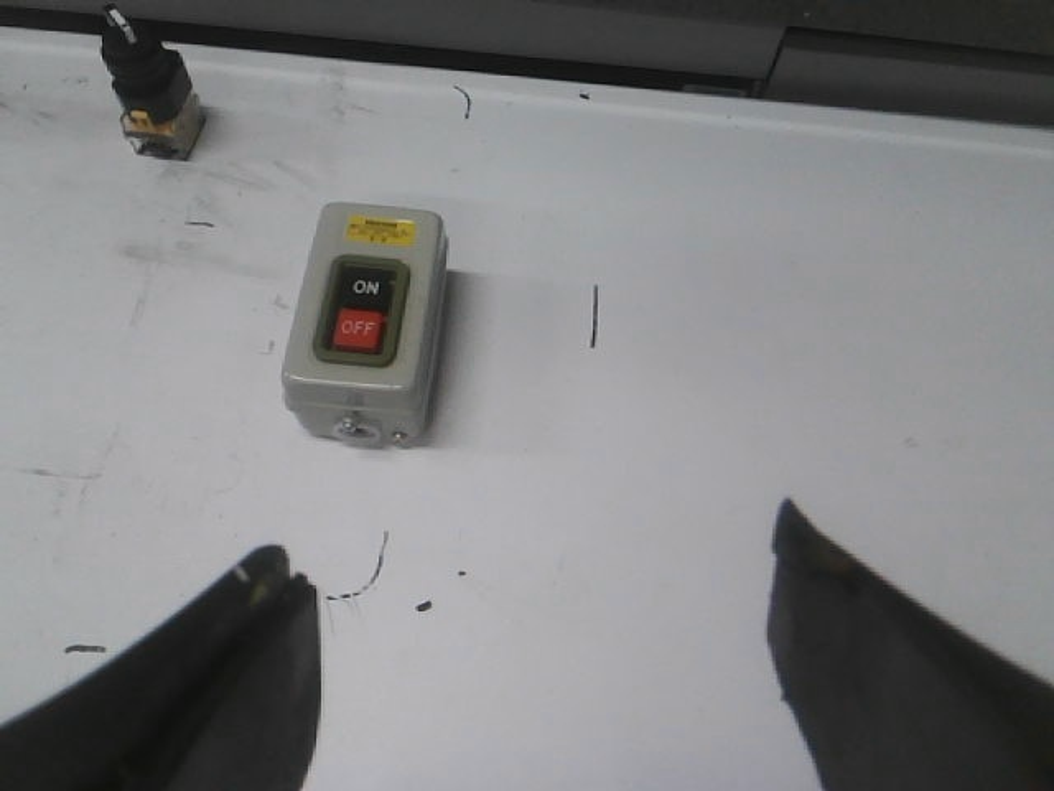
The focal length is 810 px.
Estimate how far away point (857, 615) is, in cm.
8.8
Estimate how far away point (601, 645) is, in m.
0.325
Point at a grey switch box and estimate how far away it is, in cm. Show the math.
Position in the image: (364, 336)
Opposite edges: (348, 441), (381, 207)
Apparent size = √((381 − 348)² + (441 − 207)²) = 236 px
Real size ≈ 10.5 cm
Depth = focal length × real size ÷ apparent size = 810 × 10.5 ÷ 236 = 36.0 cm
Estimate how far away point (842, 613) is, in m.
0.091
